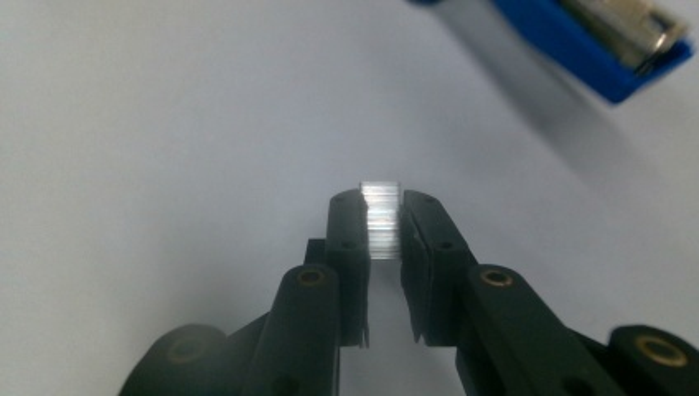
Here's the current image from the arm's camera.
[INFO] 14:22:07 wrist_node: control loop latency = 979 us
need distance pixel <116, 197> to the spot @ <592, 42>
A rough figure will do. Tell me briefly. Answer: Straight-line distance, pixel <116, 197> to the spot @ <592, 42>: 17 centimetres.
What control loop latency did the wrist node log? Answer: 979 us
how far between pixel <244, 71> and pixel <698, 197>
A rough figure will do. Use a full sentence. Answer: The direct distance between pixel <244, 71> and pixel <698, 197> works out to 17 centimetres.
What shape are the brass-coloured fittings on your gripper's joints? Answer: They are round, like small rings.
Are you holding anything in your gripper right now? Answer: Yes, a small, shiny, silvery ridged piece is between the gripper's fingertips.
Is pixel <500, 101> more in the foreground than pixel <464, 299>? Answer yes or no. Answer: No
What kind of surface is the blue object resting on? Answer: A plain pale surface
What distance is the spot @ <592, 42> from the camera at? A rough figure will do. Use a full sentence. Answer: The photo places the spot @ <592, 42> at a depth of 11 centimetres.
